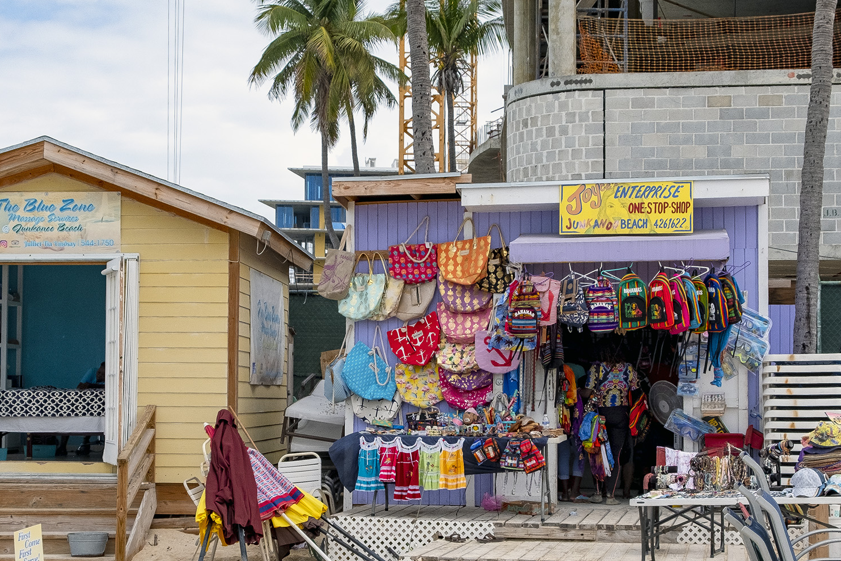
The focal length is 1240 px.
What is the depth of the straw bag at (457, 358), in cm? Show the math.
Edges: (436, 356), (475, 356)
Real size ≈ 34.8 cm
Apparent size = 475 − 436 = 39 px
Distance = focal length × real size / apparent size = 1240 × 34.8 / 39 = 1106.5 cm
